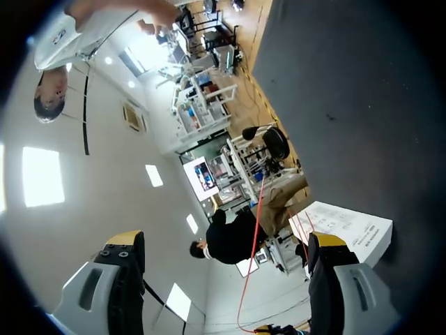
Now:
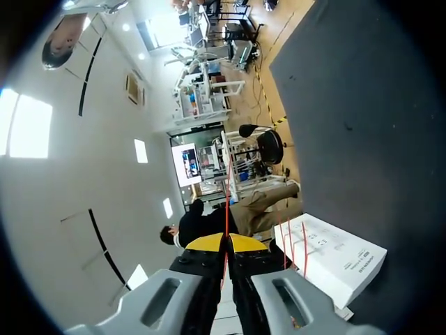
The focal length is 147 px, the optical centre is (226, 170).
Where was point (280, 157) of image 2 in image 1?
[287, 151]
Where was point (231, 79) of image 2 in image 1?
[224, 86]
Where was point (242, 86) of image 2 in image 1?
[236, 90]
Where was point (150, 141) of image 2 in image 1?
[161, 163]
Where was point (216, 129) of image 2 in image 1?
[222, 137]
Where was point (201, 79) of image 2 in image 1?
[195, 93]
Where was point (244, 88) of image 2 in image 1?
[238, 92]
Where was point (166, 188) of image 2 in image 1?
[186, 205]
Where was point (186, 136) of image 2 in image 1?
[194, 150]
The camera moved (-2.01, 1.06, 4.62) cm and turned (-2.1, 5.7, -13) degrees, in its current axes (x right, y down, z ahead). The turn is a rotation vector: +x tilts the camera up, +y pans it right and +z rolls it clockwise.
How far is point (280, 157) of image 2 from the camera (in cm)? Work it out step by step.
In image 1: (287, 151)
Lens distortion: small
Without the rotation = (287, 151) rotated by (2.1, -5.7, 13) degrees = (274, 158)
Shift in x = 274 - 280 = -6 px, too small to triangulate
Estimated depth ≈ 120.2 cm
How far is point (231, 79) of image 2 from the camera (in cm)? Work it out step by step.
In image 1: (224, 86)
Lens distortion: too large to triangulate
Estimated depth ≈ 319.3 cm
